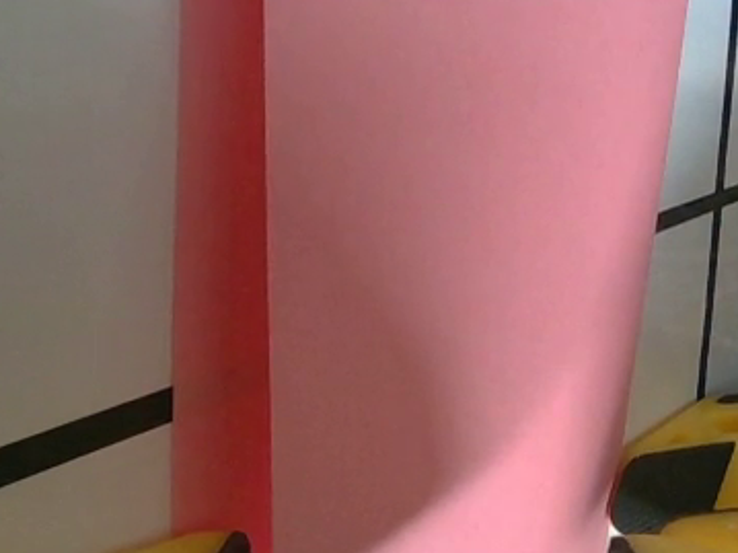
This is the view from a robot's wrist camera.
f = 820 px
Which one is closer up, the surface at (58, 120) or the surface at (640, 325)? Between the surface at (58, 120) and the surface at (640, 325), the one more in the foreground is the surface at (58, 120).
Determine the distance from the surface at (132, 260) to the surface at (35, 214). A string stretched from the surface at (132, 260) to the surface at (35, 214) would measure 10 mm.
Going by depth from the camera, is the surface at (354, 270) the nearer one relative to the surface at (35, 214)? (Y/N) N
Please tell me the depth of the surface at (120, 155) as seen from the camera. Looking through the camera, the surface at (120, 155) is about 79 mm away.
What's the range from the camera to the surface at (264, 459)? In this image, the depth of the surface at (264, 459) is roughly 98 mm.
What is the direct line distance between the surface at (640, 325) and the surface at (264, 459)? distance from the surface at (640, 325) to the surface at (264, 459) is roughly 87 mm
